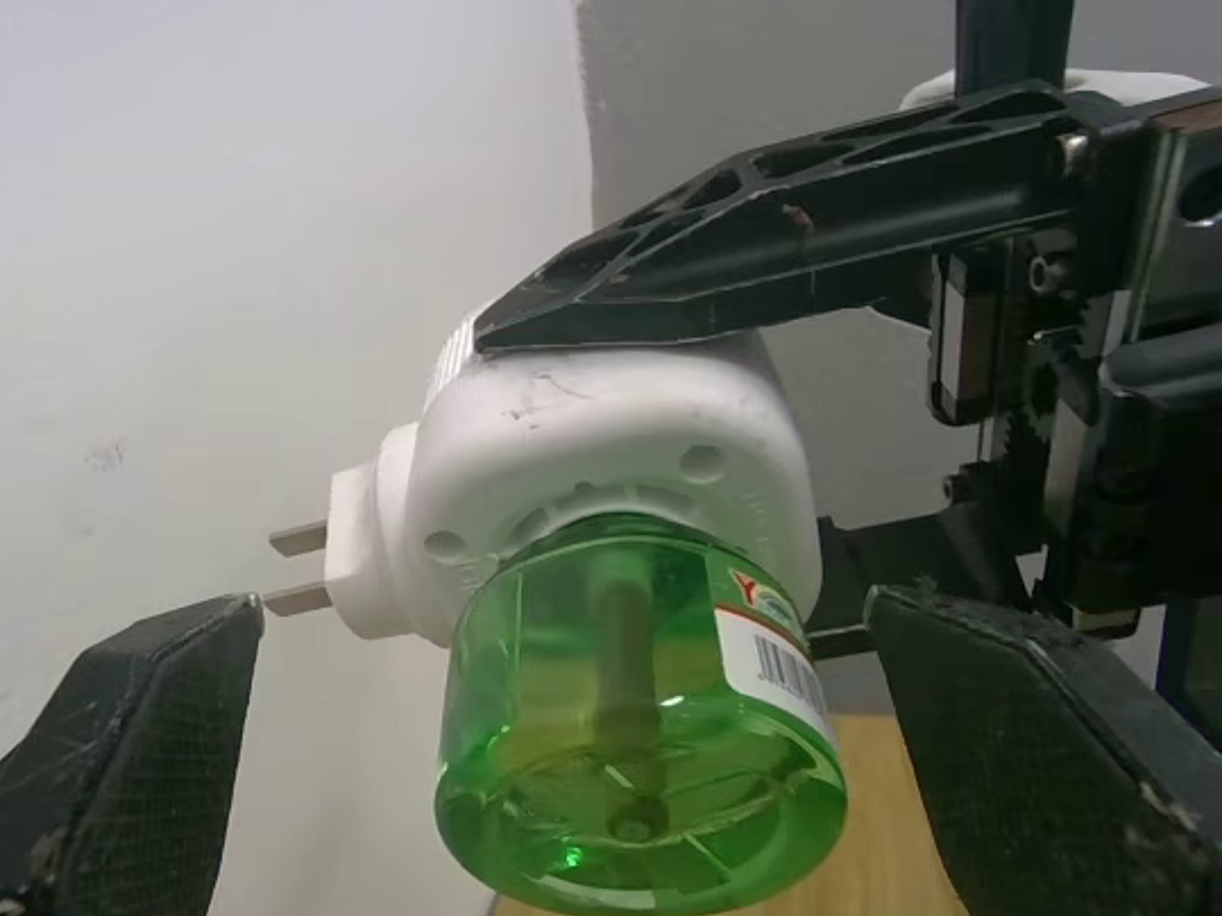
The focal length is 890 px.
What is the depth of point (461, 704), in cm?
9.7
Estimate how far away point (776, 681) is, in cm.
9.0
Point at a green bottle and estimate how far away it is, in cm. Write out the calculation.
Position in the image: (640, 753)
Edges: (445, 716), (826, 716)
Apparent size = 826 − 445 = 381 px
Real size ≈ 4.0 cm
Distance from the camera = focal length × real size ÷ apparent size = 890 × 4.0 ÷ 381 = 9.3 cm
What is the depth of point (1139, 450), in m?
0.104
